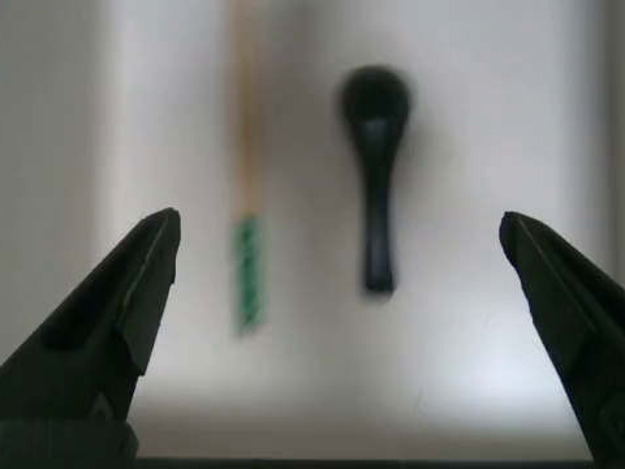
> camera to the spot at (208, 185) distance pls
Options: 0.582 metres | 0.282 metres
0.282 metres
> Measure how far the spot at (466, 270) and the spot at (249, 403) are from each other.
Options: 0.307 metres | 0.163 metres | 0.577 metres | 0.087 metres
0.163 metres
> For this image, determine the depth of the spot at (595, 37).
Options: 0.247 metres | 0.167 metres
0.247 metres
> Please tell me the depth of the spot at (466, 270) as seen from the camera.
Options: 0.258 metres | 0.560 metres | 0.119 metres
0.258 metres
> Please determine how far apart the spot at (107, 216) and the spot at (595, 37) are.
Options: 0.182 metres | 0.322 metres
0.322 metres
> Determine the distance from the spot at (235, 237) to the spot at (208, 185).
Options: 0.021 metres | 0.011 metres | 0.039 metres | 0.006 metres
0.039 metres
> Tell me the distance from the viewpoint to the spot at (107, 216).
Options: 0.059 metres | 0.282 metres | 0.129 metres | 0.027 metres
0.282 metres
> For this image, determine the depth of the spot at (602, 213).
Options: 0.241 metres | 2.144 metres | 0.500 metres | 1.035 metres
0.241 metres
